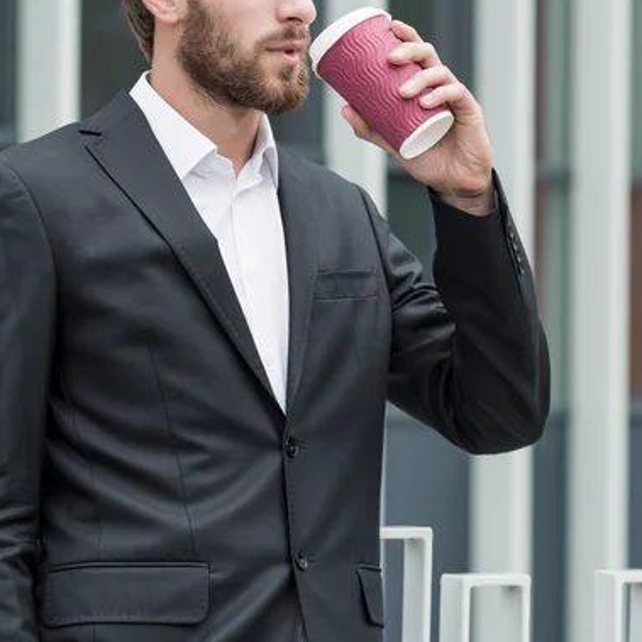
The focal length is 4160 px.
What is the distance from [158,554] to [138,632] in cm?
8

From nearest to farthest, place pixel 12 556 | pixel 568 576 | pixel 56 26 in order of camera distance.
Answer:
pixel 12 556
pixel 56 26
pixel 568 576

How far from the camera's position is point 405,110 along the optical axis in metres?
4.06

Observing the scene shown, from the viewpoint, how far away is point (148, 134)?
167 inches

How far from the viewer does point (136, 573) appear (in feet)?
13.1

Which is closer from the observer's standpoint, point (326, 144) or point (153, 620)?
point (153, 620)

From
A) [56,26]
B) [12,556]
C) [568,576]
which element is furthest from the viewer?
[568,576]

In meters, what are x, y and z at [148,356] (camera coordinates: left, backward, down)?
(0.17, -4.03, 0.03)

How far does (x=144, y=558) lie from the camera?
3.99 metres

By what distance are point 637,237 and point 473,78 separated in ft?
5.61

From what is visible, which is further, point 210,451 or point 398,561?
point 398,561

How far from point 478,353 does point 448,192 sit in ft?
0.59

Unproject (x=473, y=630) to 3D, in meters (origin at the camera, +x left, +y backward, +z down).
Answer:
(-0.67, -18.36, 1.37)

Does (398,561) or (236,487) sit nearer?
(236,487)

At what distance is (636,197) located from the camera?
20350 millimetres

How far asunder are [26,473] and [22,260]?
0.20 metres

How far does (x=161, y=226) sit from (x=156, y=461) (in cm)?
25

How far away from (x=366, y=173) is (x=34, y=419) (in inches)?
549

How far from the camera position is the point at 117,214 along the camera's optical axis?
4.11 m

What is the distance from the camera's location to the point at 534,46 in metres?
19.7

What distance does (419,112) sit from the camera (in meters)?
4.05

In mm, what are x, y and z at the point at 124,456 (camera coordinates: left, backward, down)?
(189, -3995, 130)

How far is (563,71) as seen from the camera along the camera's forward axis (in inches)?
778
